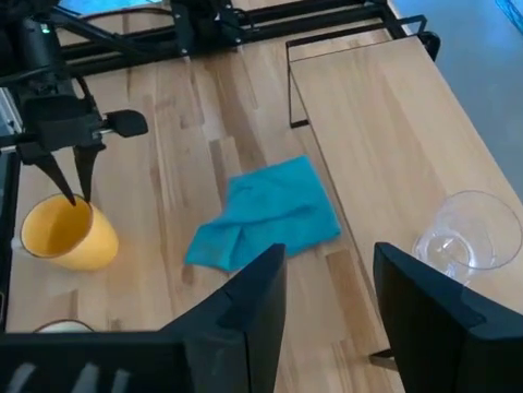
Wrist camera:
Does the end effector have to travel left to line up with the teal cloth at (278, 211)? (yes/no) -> Yes
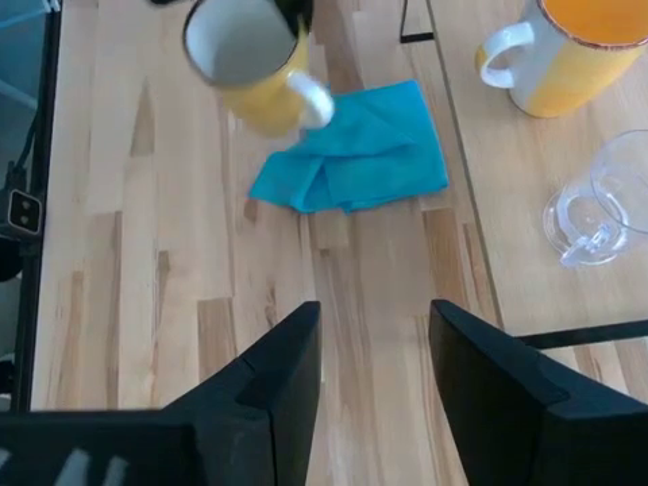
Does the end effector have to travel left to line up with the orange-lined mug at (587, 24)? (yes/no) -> No
